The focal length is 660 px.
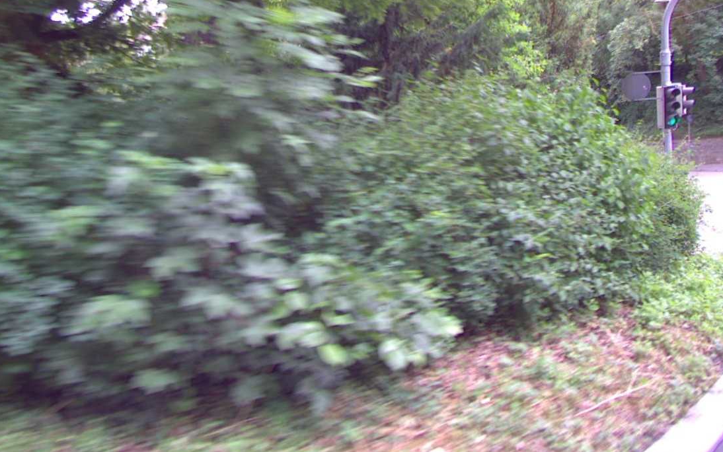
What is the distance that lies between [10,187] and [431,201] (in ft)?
8.01

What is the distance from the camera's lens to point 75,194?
2.75m

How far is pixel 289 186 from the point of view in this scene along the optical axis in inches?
162

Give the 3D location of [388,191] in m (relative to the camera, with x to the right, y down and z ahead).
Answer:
(0.16, -0.20, 4.01)

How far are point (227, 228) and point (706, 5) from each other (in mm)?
43922

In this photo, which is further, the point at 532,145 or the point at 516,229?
the point at 532,145

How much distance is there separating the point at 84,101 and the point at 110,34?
17.5 ft

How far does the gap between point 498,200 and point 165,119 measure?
9.20 ft

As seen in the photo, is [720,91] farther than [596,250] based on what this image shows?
Yes

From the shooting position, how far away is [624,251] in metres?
6.66

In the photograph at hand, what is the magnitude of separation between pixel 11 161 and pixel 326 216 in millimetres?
1815

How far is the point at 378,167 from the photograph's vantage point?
4.38m

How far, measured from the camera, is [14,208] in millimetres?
2593

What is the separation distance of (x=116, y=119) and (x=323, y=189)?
4.43 feet

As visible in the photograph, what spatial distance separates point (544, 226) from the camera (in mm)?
5324

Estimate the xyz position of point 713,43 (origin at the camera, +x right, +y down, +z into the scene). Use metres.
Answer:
(19.53, -9.84, 37.45)

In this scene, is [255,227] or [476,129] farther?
[476,129]

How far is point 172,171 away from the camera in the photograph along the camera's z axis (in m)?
3.10

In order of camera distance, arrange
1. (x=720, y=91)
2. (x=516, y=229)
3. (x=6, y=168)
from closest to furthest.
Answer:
(x=6, y=168), (x=516, y=229), (x=720, y=91)

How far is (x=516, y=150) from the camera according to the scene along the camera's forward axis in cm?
543

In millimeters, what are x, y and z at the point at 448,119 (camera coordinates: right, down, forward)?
(669, -794, 5086)

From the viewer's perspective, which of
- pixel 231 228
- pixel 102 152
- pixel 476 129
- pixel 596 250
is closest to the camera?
pixel 102 152

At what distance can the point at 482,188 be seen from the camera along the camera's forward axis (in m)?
5.26
